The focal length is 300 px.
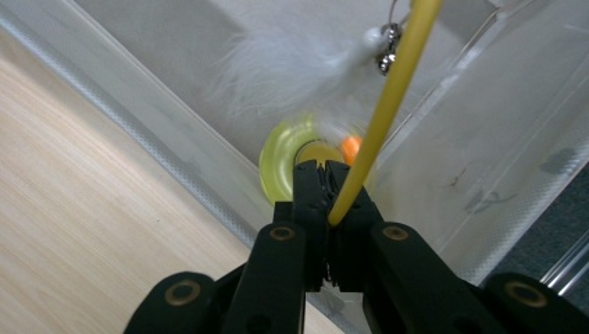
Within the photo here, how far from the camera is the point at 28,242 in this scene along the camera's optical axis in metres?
0.309

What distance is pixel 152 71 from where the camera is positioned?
0.962ft

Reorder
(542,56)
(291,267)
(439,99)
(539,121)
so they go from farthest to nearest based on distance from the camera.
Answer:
(439,99), (542,56), (539,121), (291,267)

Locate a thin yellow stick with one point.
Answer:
(389,89)

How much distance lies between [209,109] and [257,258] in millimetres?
253

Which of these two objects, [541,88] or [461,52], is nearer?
[541,88]

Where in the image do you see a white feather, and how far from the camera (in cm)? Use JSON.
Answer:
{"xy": [291, 68], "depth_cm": 29.1}

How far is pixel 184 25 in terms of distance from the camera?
291 millimetres

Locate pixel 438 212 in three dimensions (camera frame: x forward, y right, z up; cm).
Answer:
(15.4, 7.4, -2.3)

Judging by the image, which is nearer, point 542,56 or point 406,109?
point 542,56

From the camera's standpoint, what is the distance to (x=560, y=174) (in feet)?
0.336

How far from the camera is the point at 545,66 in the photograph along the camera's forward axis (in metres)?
0.161

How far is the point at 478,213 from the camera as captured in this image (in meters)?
0.125

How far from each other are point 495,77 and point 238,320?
9.42 inches

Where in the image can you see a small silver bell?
[386,61]

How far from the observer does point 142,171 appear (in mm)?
303

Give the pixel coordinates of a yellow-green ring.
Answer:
[281,163]

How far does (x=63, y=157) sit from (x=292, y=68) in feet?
0.815

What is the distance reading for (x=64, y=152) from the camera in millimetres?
304

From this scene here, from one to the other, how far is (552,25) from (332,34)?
166 mm

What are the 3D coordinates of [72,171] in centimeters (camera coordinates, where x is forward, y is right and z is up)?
(30.5, -22.5, -0.5)
